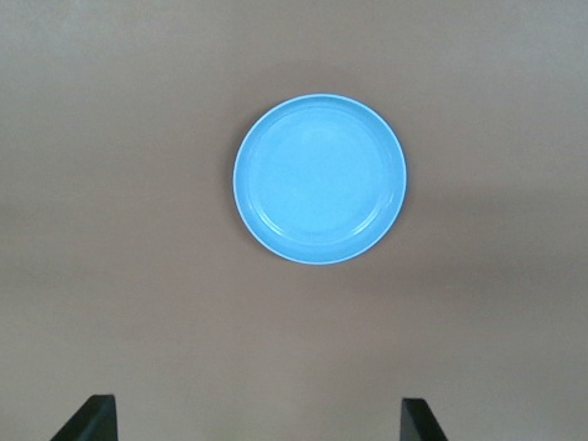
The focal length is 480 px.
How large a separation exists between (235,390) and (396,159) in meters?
0.375

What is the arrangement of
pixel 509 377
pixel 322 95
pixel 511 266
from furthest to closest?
pixel 509 377, pixel 511 266, pixel 322 95

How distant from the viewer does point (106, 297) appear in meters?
0.612

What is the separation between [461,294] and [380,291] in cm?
10.6

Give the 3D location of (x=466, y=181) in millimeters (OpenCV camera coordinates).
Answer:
(207, -46, 581)

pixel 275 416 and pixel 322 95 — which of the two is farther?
pixel 275 416

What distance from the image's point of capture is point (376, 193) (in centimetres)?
57.1

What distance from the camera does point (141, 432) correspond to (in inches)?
26.42

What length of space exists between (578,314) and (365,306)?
28.7 centimetres

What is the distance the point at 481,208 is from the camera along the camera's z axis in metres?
0.590

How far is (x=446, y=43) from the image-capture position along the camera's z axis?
0.537 m

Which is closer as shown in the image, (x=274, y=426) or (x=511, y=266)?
(x=511, y=266)

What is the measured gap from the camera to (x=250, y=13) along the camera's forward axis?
1.720 ft

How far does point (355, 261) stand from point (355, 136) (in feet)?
0.510

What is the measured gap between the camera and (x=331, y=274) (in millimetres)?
610

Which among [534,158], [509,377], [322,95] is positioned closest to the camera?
[322,95]

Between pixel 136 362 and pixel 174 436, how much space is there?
0.128 metres

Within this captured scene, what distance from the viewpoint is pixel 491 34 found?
1.757 ft

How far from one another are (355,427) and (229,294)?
0.269m

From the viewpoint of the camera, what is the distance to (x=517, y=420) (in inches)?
26.72

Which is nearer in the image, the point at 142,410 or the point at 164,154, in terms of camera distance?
the point at 164,154

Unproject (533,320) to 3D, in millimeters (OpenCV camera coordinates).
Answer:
(318, 133, 634)

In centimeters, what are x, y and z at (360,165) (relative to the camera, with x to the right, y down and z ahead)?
(7.7, -6.4, 56.4)
